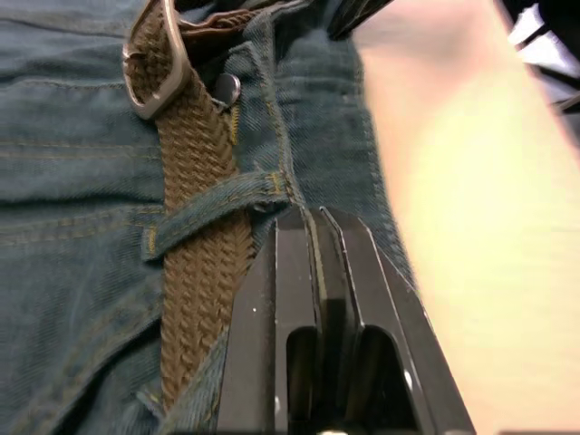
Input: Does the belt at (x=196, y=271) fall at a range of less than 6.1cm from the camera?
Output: no
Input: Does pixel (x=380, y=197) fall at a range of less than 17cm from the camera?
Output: yes
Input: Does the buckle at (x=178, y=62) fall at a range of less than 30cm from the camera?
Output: yes
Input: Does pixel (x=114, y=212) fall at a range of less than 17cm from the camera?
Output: yes
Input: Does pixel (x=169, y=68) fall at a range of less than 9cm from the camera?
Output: no
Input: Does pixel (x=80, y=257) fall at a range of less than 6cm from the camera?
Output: no
